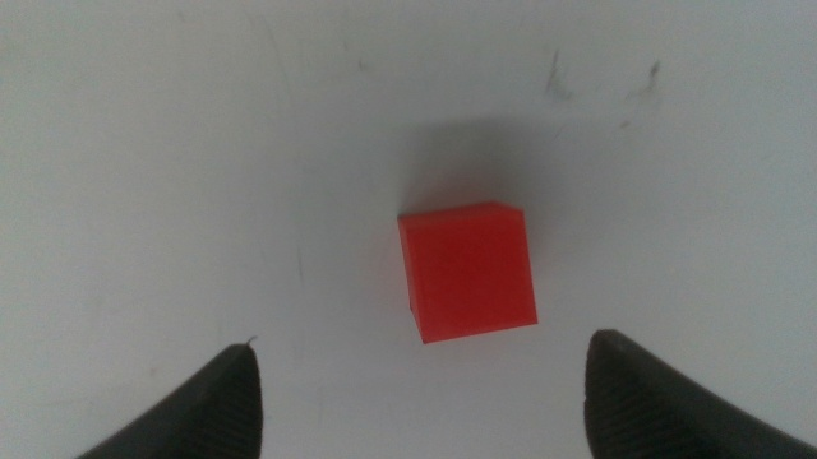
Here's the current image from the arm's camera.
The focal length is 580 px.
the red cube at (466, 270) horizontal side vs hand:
right
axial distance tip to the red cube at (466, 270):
109 mm
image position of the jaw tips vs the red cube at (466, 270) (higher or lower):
lower
